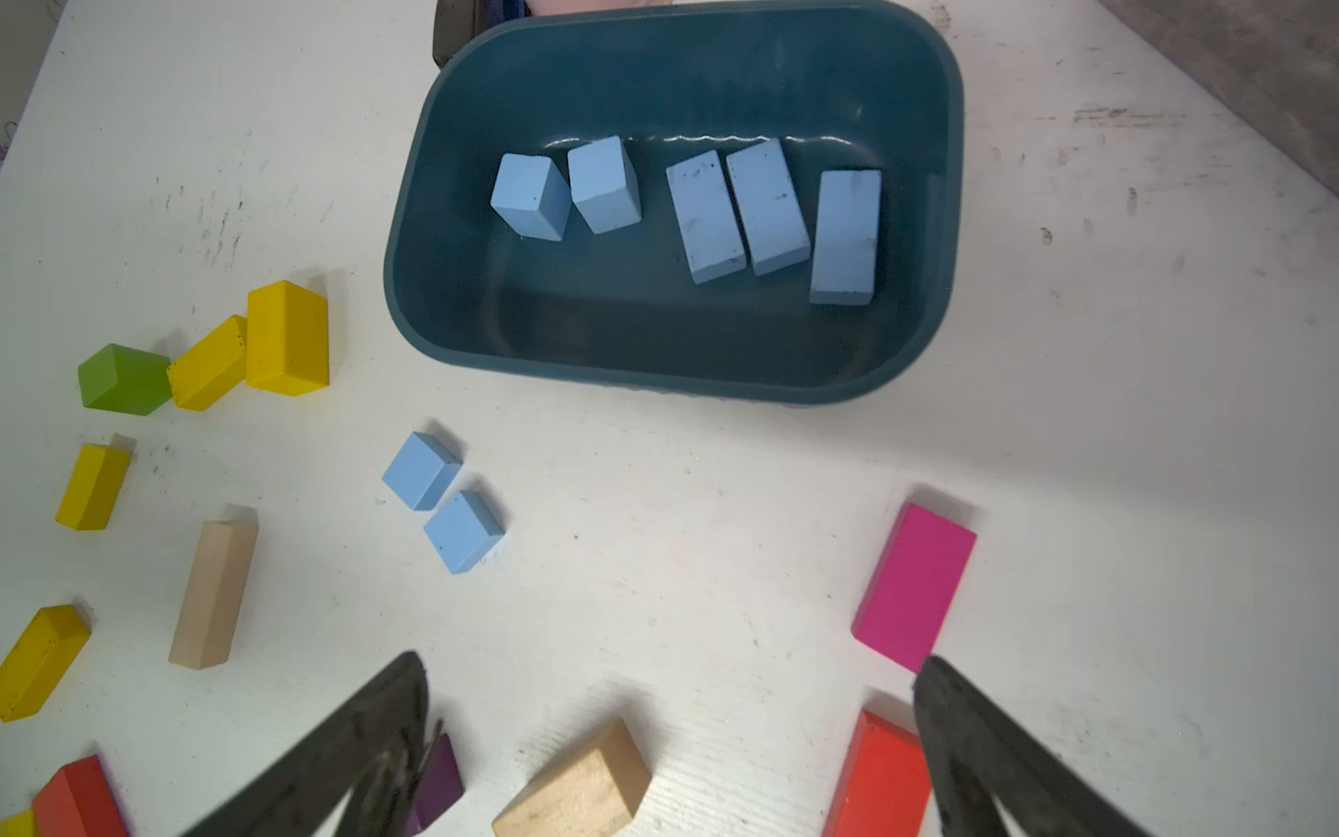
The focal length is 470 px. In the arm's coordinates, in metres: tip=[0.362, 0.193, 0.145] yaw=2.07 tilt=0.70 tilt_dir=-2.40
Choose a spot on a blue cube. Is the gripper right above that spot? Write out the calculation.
Blue cube: at (425, 466)
Going straight down, the gripper lands at: (731, 593)
Gap right in the picture ≈ -0.163 m
Gap up in the picture ≈ 0.058 m
Picture right, in the arm's axes = (cos(yaw), sin(yaw)) = (cos(2.07), sin(2.07)) = (-0.479, 0.878)
Picture up, in the arm's axes = (-sin(yaw), cos(yaw)) = (-0.878, -0.479)
Move = gap right × picture right + gap up × picture up = -0.163 × (-0.479, 0.878) + 0.058 × (-0.878, -0.479) = (0.027, -0.171) m
Goal = tip + move = (0.362, 0.193) + (0.027, -0.171) = (0.389, 0.022) m
Distance to move = √(0.027² + (-0.171)²) = 0.173 m
Lined up (within 0.02 m)? 0.173 ≥ 0.02, so no
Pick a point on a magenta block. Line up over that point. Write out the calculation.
Magenta block: at (909, 597)
Going straight down, the gripper lands at: (731, 593)
Gap right in the picture ≈ 0.075 m
Gap up in the picture ≈ 0.002 m
Picture right, in the arm's axes = (cos(yaw), sin(yaw)) = (cos(2.07), sin(2.07)) = (-0.479, 0.878)
Picture up, in the arm's axes = (-sin(yaw), cos(yaw)) = (-0.878, -0.479)
Move = gap right × picture right + gap up × picture up = 0.075 × (-0.479, 0.878) + 0.002 × (-0.878, -0.479) = (-0.038, 0.065) m
Goal = tip + move = (0.362, 0.193) + (-0.038, 0.065) = (0.324, 0.258) m
Distance to move = √((-0.038)² + 0.065²) = 0.075 m
Already lined up (within 0.02 m)? 0.075 ≥ 0.02, so no
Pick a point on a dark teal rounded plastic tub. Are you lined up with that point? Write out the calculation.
Dark teal rounded plastic tub: at (834, 77)
Going straight down, the gripper lands at: (731, 593)
Gap right in the picture ≈ 0.058 m
Gap up in the picture ≈ 0.225 m
Picture right, in the arm's axes = (cos(yaw), sin(yaw)) = (cos(2.07), sin(2.07)) = (-0.479, 0.878)
Picture up, in the arm's axes = (-sin(yaw), cos(yaw)) = (-0.878, -0.479)
Move = gap right × picture right + gap up × picture up = 0.058 × (-0.479, 0.878) + 0.225 × (-0.878, -0.479) = (-0.225, -0.057) m
Goal = tip + move = (0.362, 0.193) + (-0.225, -0.057) = (0.137, 0.136) m
Distance to move = √((-0.225)² + (-0.057)²) = 0.232 m
Lined up (within 0.02 m)? 0.232 ≥ 0.02, so no
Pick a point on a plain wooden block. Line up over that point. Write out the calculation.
Plain wooden block: at (211, 602)
Going straight down, the gripper lands at: (731, 593)
Gap right in the picture ≈ -0.298 m
Gap up in the picture ≈ -0.013 m
Picture right, in the arm's axes = (cos(yaw), sin(yaw)) = (cos(2.07), sin(2.07)) = (-0.479, 0.878)
Picture up, in the arm's axes = (-sin(yaw), cos(yaw)) = (-0.878, -0.479)
Move = gap right × picture right + gap up × picture up = -0.298 × (-0.479, 0.878) + (-0.013) × (-0.878, -0.479) = (0.154, -0.255) m
Goal = tip + move = (0.362, 0.193) + (0.154, -0.255) = (0.516, -0.062) m
Distance to move = √(0.154² + (-0.255)²) = 0.298 m
Already lined up (within 0.02 m)? 0.298 ≥ 0.02, so no
